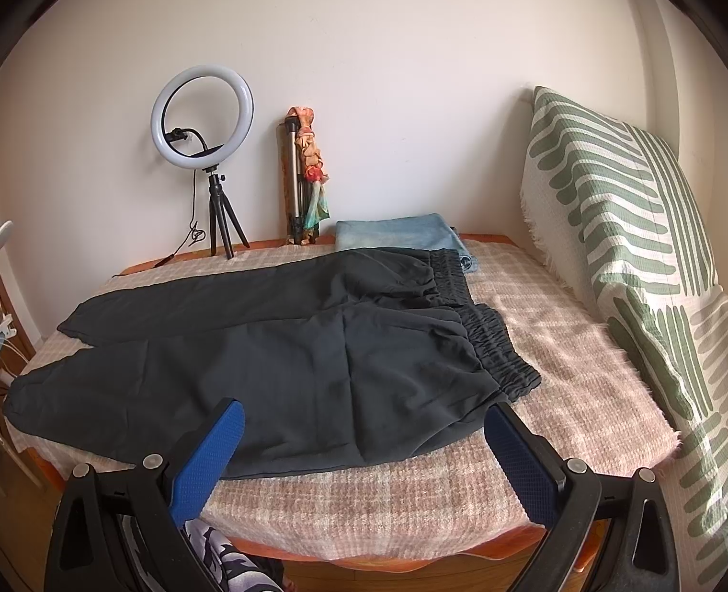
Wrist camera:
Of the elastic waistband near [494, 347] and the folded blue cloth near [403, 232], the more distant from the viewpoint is the folded blue cloth.
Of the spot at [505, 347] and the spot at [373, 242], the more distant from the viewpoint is the spot at [373, 242].
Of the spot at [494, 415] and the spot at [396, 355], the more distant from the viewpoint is the spot at [396, 355].
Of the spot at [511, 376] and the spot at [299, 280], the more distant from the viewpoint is the spot at [299, 280].
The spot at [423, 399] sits 0.277 meters from the camera.
